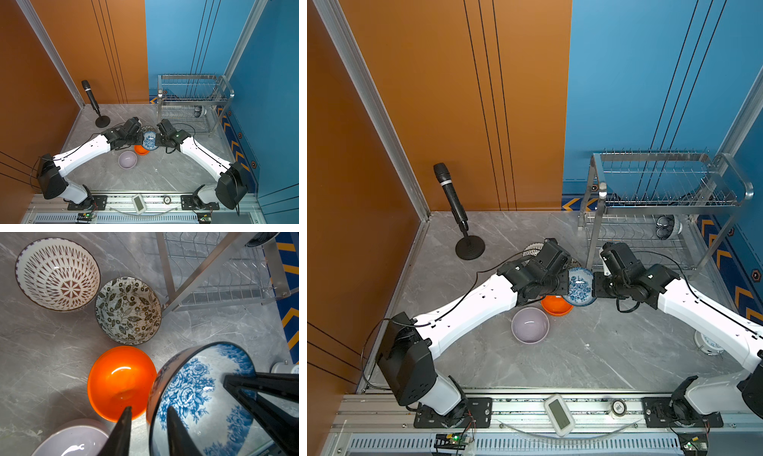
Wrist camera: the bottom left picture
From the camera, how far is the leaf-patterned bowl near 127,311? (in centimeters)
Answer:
Approximately 26.5cm
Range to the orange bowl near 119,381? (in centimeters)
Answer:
Approximately 23.9cm
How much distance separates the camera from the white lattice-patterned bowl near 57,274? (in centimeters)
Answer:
Approximately 22.7cm
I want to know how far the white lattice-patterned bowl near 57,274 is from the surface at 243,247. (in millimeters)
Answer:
Approximately 554mm
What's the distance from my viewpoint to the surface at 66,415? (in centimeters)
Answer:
Approximately 22.3cm
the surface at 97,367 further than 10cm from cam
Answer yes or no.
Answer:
Yes
